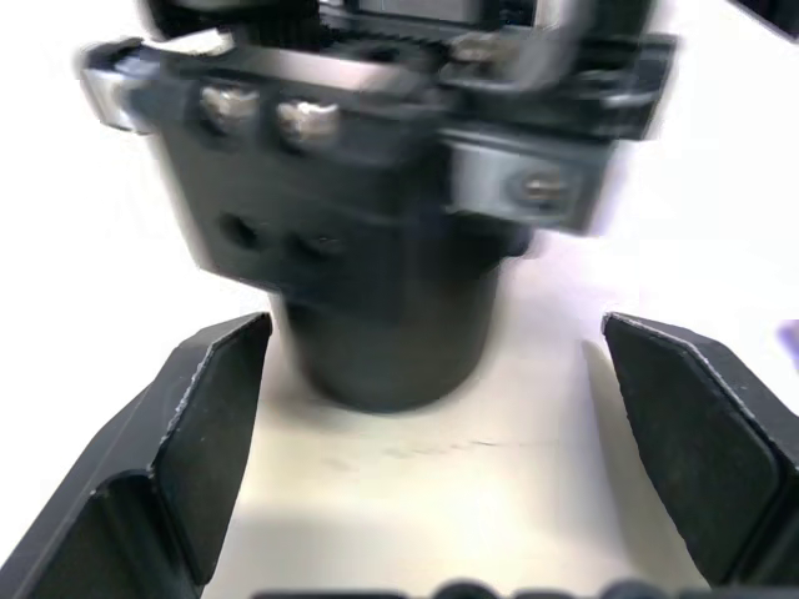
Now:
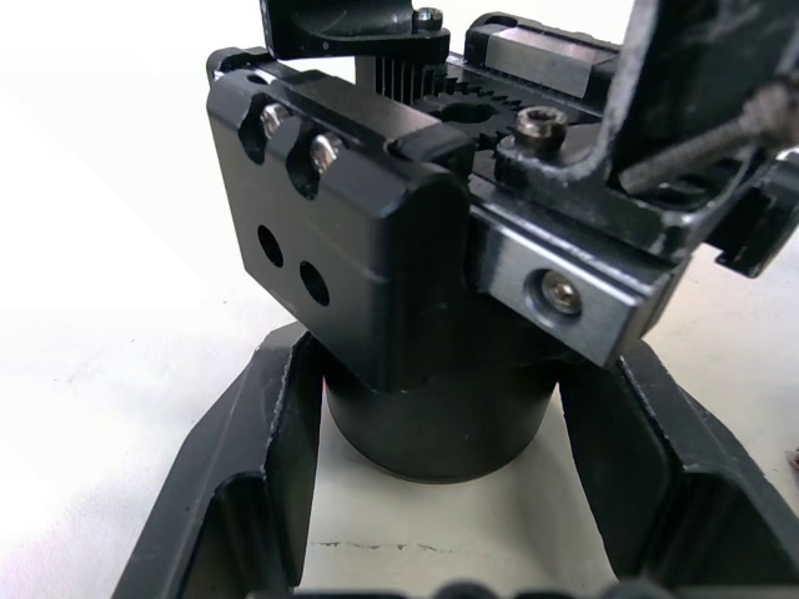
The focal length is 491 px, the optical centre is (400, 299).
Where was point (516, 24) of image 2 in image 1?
out of view
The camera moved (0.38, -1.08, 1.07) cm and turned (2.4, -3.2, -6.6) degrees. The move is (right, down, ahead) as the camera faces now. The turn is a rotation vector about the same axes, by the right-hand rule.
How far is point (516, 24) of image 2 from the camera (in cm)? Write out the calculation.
In image 1: out of view, so can't triangulate
Depth ≈ 7.7 cm
